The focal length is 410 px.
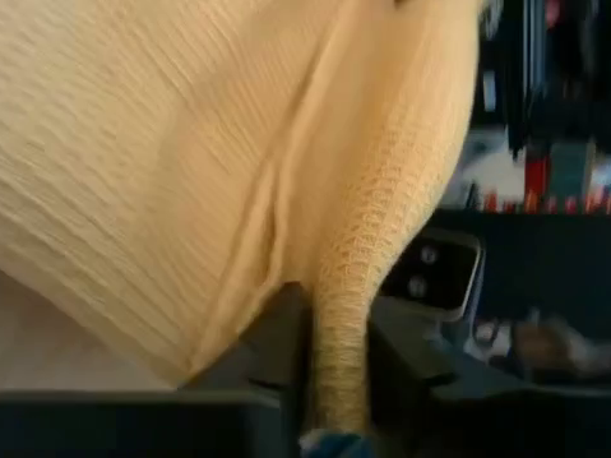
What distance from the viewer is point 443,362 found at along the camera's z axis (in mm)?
65

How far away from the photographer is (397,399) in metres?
0.068

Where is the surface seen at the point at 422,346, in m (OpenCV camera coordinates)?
(0.020, 0.020, 0.070)

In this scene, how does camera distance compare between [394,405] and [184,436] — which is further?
[394,405]

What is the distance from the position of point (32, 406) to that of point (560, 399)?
0.045 meters

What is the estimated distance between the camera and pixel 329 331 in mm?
82

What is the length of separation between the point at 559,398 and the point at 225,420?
0.093ft

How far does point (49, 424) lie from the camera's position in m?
0.034

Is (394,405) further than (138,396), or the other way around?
(394,405)

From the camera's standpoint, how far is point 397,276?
19.2 cm

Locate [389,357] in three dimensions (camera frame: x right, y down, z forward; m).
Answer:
(0.014, 0.022, 0.070)

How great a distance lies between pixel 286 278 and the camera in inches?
4.09

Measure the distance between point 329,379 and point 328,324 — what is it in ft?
0.034

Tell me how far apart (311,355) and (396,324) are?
1.7cm

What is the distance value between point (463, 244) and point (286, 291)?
12.9 centimetres

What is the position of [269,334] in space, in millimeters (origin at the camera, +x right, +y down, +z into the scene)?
(-6, 19, 72)

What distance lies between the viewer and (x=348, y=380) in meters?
0.078

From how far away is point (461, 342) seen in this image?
173 millimetres

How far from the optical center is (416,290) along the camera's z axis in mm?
185

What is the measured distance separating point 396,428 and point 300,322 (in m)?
0.025
